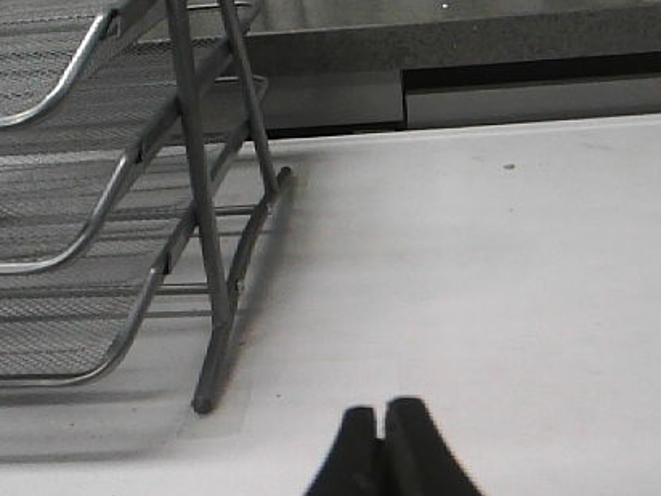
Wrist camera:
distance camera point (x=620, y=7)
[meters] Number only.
0.612
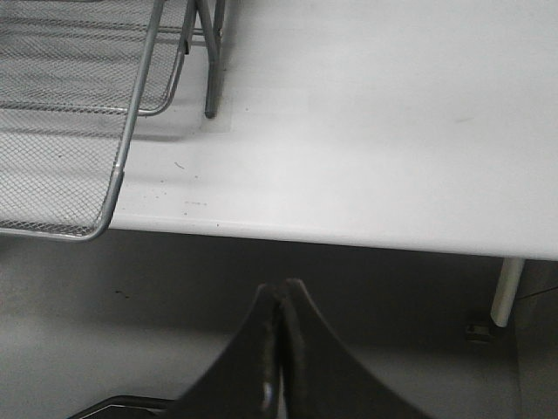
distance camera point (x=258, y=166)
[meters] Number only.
0.407
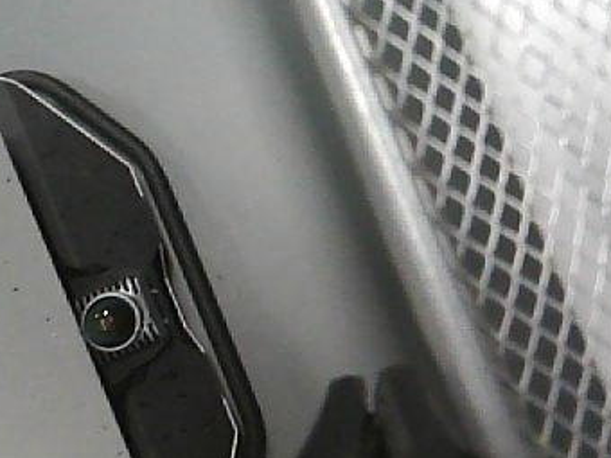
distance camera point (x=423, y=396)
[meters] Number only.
0.107
